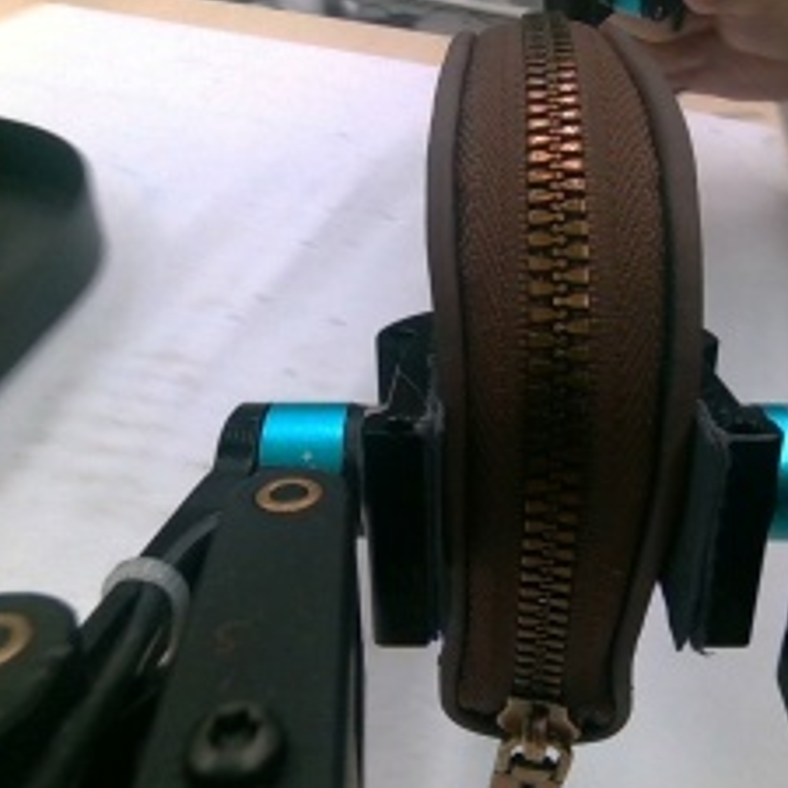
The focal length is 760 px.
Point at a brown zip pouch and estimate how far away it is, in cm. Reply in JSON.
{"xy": [562, 201], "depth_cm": 8.0}
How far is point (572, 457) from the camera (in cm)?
8.3
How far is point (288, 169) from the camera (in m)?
0.375
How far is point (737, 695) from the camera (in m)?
0.195
